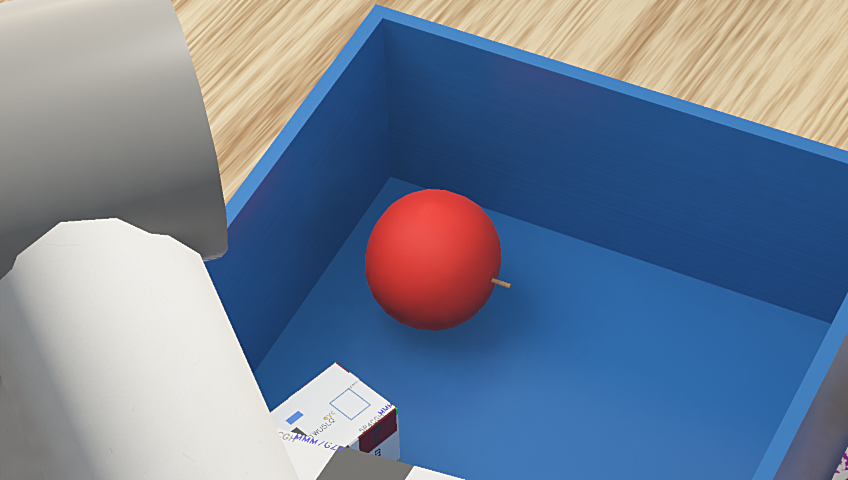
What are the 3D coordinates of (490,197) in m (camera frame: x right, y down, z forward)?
(0.036, -0.023, 1.438)

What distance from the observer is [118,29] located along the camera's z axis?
0.679 meters

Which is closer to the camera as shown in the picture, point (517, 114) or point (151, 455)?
point (151, 455)

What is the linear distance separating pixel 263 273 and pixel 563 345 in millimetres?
162

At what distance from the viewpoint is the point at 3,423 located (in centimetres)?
75.7

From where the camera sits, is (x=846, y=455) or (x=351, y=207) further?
(x=351, y=207)

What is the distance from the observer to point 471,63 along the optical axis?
4.502 feet

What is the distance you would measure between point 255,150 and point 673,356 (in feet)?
0.900

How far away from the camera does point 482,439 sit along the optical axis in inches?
52.58

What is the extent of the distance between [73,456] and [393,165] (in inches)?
31.09

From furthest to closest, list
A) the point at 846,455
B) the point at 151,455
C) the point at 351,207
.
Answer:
the point at 351,207, the point at 846,455, the point at 151,455

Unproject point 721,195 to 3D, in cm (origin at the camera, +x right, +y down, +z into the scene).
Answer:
(15.1, -2.3, 135.4)

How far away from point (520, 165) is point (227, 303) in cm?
19.2

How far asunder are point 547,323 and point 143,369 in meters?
0.728

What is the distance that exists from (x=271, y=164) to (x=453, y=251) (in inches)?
4.08

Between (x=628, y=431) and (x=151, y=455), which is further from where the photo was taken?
(x=628, y=431)

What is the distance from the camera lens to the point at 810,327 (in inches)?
54.38

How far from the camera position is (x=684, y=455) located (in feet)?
4.348

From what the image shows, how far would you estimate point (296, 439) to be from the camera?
4.006 ft

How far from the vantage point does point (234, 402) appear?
2.239 feet

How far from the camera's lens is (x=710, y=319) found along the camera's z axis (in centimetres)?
138.7

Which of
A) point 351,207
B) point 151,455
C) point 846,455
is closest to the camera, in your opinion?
point 151,455

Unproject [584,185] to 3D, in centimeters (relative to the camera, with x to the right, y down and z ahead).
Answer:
(8.4, -2.9, 139.7)
